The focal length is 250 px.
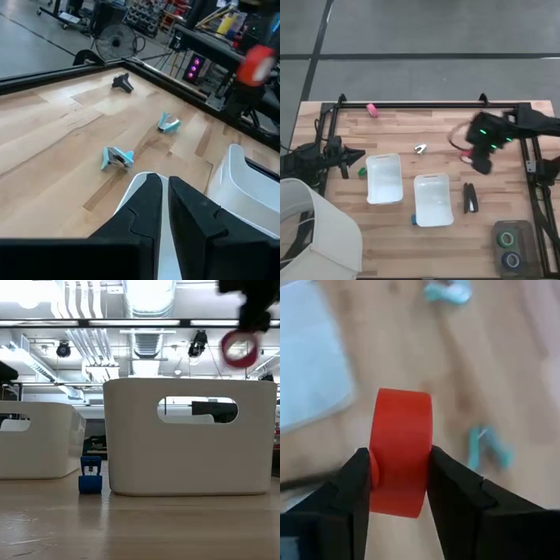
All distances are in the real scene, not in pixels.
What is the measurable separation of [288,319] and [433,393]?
216 millimetres

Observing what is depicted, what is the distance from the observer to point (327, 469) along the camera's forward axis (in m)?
0.315

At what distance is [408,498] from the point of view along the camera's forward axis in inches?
4.58

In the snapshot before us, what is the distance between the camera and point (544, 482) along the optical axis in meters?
0.331

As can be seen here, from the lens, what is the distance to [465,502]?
0.069 m

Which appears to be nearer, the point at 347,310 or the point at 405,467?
the point at 405,467

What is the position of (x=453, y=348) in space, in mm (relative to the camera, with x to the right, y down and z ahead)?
(41, -91, 332)

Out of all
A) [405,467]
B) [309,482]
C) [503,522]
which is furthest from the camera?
[309,482]

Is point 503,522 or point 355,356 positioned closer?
point 503,522

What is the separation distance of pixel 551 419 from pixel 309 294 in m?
0.333

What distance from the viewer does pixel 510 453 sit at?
332 mm

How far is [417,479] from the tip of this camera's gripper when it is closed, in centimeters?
1.1

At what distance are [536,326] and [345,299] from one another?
24.6cm

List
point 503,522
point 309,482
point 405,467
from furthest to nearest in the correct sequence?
point 309,482
point 405,467
point 503,522

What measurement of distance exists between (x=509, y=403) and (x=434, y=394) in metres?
0.092

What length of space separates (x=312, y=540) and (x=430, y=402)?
9.6cm

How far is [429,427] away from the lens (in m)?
0.115

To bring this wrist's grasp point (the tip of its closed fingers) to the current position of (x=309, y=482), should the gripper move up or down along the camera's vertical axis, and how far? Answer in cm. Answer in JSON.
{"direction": "down", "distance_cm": 6.4}

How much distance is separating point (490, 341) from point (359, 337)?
0.547 ft

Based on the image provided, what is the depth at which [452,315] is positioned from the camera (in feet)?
1.094

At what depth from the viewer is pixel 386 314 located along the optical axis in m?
0.331

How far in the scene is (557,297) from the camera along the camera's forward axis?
0.338 m

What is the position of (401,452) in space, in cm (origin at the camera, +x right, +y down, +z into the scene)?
(-0.8, 1.4, 11.1)

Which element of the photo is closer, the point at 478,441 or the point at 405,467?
the point at 405,467

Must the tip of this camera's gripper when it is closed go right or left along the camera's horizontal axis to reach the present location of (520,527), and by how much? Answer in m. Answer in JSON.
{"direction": "right", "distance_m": 0.026}

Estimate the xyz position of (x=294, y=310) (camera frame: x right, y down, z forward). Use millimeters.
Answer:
(-161, -141, 303)

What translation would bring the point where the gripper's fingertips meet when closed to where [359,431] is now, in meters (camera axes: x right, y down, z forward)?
(-0.072, -0.002, 0.210)
